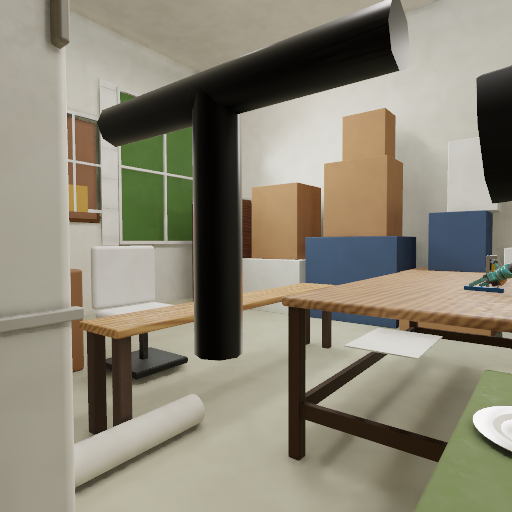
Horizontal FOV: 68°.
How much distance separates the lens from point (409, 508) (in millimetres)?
1621

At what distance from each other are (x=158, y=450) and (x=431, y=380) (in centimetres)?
221.4

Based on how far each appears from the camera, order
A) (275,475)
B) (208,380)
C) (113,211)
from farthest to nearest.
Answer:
(113,211) > (208,380) > (275,475)

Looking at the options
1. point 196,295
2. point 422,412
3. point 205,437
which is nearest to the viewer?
point 196,295

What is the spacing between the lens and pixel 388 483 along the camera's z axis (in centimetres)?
178.9

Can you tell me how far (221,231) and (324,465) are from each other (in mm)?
2022

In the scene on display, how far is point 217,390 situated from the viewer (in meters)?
2.917

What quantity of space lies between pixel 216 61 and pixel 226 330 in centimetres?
806.0

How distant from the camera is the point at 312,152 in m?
6.827

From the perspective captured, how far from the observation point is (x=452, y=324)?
4.886 ft

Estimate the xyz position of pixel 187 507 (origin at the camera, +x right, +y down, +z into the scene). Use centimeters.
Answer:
(-29.3, 107.4, 163.2)

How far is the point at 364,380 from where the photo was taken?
3115 millimetres

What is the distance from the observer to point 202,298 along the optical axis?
0.269m

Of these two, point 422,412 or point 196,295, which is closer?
point 196,295

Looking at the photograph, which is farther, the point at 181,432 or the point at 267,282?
the point at 267,282

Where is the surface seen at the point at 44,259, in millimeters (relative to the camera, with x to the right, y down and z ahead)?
(-499, 8, 901)

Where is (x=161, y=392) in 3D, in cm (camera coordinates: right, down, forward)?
(-71.3, 103.0, 288.3)

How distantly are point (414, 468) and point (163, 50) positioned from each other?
7.348 meters

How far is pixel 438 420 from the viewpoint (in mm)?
2416

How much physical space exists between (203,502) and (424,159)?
5.480m

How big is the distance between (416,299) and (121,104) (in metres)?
1.806

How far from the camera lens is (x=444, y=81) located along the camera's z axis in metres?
5.495

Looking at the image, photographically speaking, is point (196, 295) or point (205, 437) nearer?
point (196, 295)
